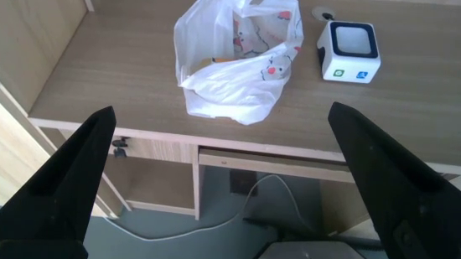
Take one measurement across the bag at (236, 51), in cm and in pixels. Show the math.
Physical size ~ 23.9 cm
Edges: (175, 30), (290, 71)
Apparent size = sqrt((290 - 175)**2 + (71 - 30)**2) = 122 px
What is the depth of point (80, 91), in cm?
54.0
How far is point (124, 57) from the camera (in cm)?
59.3
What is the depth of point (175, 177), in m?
1.057
